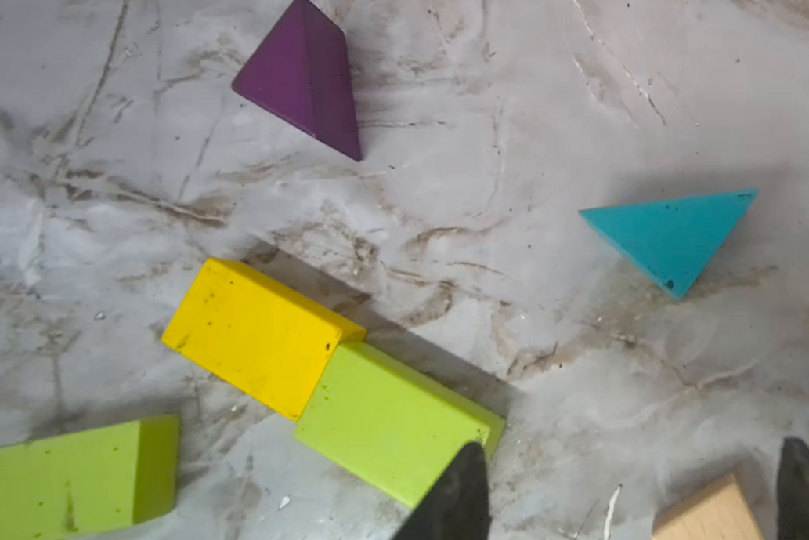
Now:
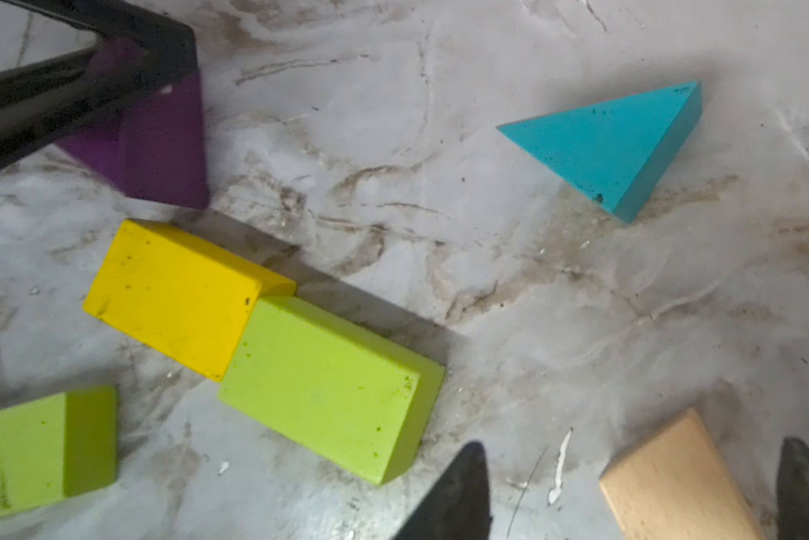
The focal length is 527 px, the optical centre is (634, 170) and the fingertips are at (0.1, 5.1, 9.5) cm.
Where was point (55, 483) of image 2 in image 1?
[124, 509]
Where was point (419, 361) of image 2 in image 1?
[485, 414]
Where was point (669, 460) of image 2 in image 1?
[716, 521]
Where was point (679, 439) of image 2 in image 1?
[725, 502]
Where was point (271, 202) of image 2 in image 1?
[344, 251]
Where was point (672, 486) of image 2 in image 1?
out of view
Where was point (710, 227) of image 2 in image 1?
[752, 310]
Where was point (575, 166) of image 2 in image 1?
[649, 254]
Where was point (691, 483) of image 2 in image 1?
out of view
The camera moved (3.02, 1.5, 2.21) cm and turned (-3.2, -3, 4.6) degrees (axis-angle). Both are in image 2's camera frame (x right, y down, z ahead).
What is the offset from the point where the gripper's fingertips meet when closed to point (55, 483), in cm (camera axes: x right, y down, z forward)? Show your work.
In image 1: (124, 509)
Lens distortion: small
Without the rotation = (124, 509) rotated by (3.2, 3, -4.6) degrees = (216, 490)
Parallax in x = 216 - 55 = 161 px
Pixels from centre = 216 - 634 = -418 px
Depth = (focal length * move right - pixels from centre * move ahead) / parallax = (527 * 3.02 - (-418) * 2.21) / 161 = (1591.54 - (-923.78)) / 161 = 2515.32 / 161 = 15.6 cm
Right of the camera: about -17.2 cm
Down from the camera: about 8.7 cm
Offset = (right, down, depth) - fingertips = (-17.2, 8.7, 15.6) - (0.1, 5.1, 9.5) = (-17.3, 3.6, 6.1) cm
Is that point where the fingertips would close? no
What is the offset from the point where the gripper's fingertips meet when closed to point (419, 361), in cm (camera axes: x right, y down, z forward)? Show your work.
In image 1: (485, 414)
Lens distortion: small
Without the rotation = (485, 414) rotated by (3.2, 3, -4.6) degrees = (536, 386)
Parallax in x = 536 - 419 = 117 px
Pixels from centre = 536 - 634 = -98 px
Depth = (focal length * move right - pixels from centre * move ahead) / parallax = (527 * 3.02 - (-98) * 2.21) / 117 = (1591.54 - (-216.58)) / 117 = 1808.12 / 117 = 15.5 cm
Right of the camera: about -6.3 cm
Down from the camera: about 5.2 cm
Offset = (right, down, depth) - fingertips = (-6.3, 5.2, 15.5) - (0.1, 5.1, 9.5) = (-6.4, 0.1, 6.0) cm
Is that point where the fingertips would close? no
